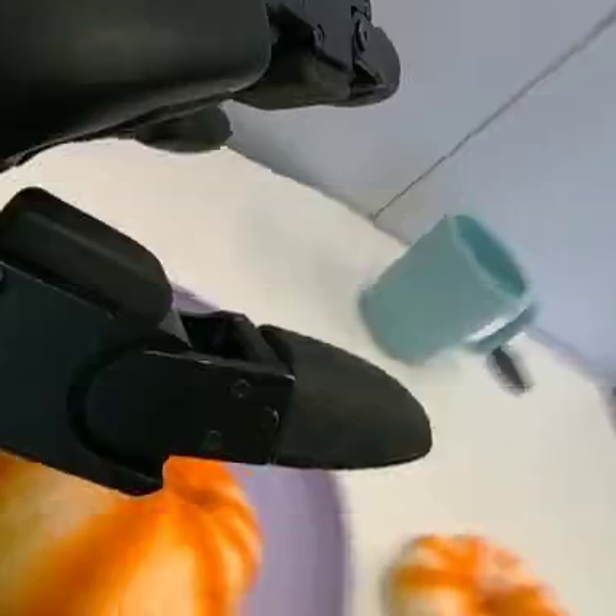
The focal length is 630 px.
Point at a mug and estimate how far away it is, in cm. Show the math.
Pixel: (457, 289)
Edge pixels: (390, 353), (508, 252)
Size in the image = √((508 − 390)² + (353 − 252)²) = 155 px
True size ≈ 10.0 cm
Depth = focal length × true size / size in the image = 630 × 10.0 / 155 = 40.6 cm
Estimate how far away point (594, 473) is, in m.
0.461
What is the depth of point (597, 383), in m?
0.568
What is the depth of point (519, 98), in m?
0.442
